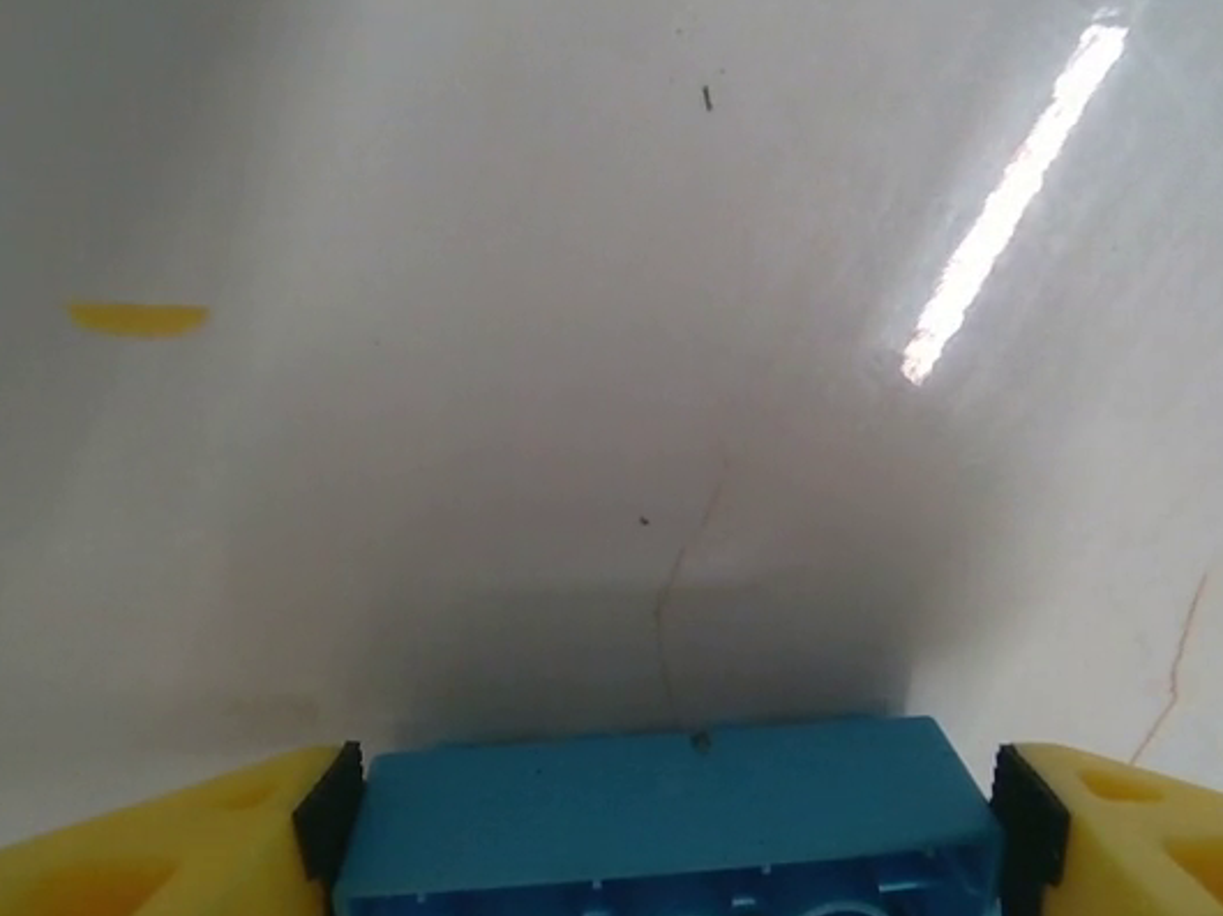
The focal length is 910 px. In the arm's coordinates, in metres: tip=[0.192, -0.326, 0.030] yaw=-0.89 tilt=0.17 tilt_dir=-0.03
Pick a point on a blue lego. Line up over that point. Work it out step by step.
Blue lego: at (663, 829)
Spot straight below the gripper: (678, 793)
Gap right in the image ≈ -0.002 m
Gap up in the image ≈ 0.003 m
Image right, in the arm's axes = (cos(yaw), sin(yaw)) = (cos(-0.89), sin(-0.89)) = (0.629, -0.777)
Image up, in the arm's axes = (-sin(yaw), cos(yaw)) = (0.777, 0.629)
Move = gap right × image right + gap up × image up = -0.002 × (0.629, -0.777) + 0.003 × (0.777, 0.629) = (0.001, 0.003) m
Goal = tip + move = (0.192, -0.326) + (0.001, 0.003) = (0.193, -0.323) m
Length of the move = √(0.001² + 0.003²) = 0.003 m
Already lined up (within 0.02 m)? 0.003 < 0.02, so yes
